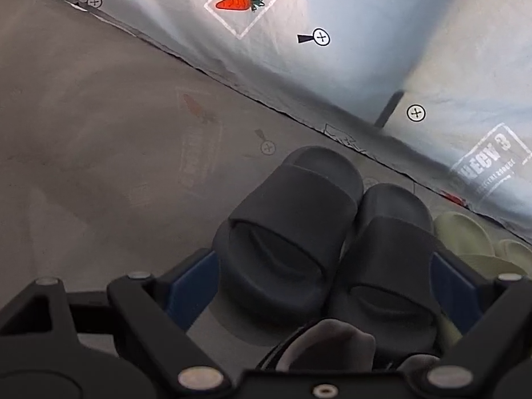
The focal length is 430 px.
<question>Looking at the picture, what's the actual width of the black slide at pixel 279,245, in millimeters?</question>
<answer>Around 102 millimeters across.</answer>
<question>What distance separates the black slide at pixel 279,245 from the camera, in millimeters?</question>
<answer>361 millimeters, roughly.</answer>
